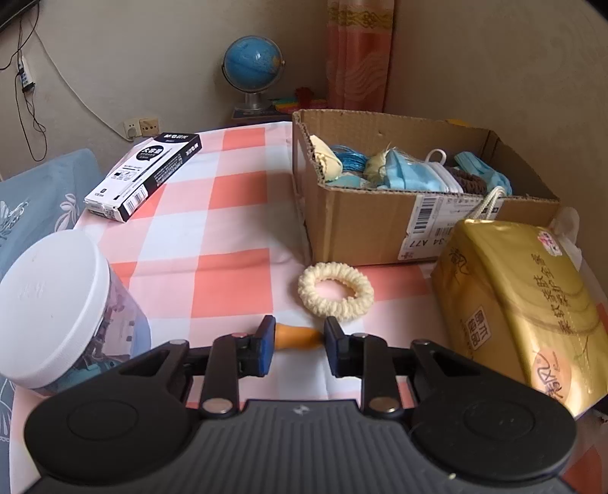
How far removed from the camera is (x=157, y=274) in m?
0.199

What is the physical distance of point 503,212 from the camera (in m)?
0.167

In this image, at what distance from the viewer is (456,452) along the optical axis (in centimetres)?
4.0

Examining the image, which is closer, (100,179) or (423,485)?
(423,485)

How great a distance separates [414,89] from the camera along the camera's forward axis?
1.884 feet

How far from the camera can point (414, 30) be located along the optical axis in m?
0.486

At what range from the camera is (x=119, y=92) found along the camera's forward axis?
87.4 centimetres

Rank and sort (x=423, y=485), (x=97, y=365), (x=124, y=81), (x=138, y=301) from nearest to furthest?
(x=423, y=485) < (x=97, y=365) < (x=138, y=301) < (x=124, y=81)

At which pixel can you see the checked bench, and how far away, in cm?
[227, 227], 23.3 cm

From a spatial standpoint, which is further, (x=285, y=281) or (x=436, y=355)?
(x=285, y=281)

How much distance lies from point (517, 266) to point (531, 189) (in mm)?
149

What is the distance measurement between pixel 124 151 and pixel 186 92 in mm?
424

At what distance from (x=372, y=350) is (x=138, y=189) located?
26.5cm

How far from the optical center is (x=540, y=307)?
0.346ft

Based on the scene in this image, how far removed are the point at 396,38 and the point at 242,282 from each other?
787mm

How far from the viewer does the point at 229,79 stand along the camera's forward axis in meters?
0.836

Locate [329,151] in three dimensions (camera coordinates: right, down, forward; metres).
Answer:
(0.025, -0.092, 0.238)

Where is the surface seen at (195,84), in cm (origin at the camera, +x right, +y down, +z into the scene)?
(-42.9, -69.9, 94.4)
